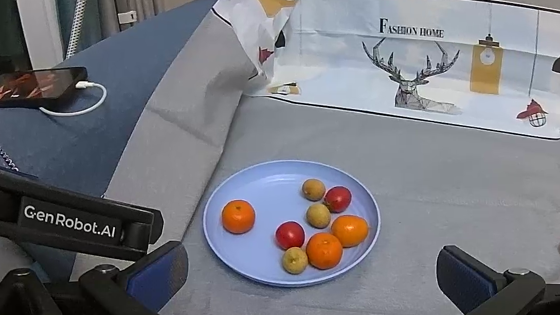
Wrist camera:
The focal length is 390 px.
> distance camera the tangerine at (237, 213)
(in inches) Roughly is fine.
The camera is 16 in from the tangerine at (237, 213).
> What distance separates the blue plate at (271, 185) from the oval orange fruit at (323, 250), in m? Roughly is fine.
Best guess: 0.14 m.
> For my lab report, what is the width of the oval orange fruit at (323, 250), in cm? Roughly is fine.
About 4 cm, judging by the image.
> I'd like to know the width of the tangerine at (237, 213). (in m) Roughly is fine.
Just about 0.04 m.
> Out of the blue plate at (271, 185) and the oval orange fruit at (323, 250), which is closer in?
The oval orange fruit is closer.
